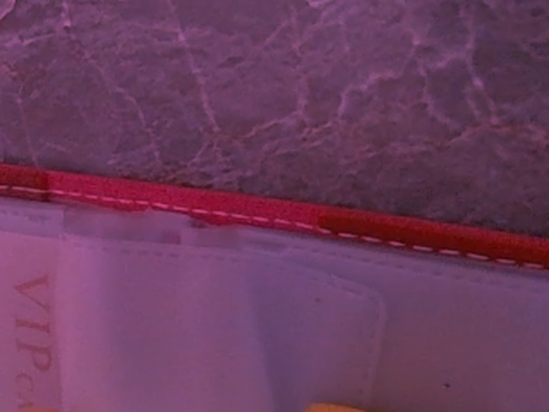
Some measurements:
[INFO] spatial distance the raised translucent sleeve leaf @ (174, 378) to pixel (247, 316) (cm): 1.5
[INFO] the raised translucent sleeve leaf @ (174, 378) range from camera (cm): 9.6
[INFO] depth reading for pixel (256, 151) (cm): 9.1
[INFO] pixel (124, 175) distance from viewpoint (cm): 9.8
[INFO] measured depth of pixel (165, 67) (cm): 9.2
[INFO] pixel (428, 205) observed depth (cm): 8.6
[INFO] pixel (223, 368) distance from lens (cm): 9.4
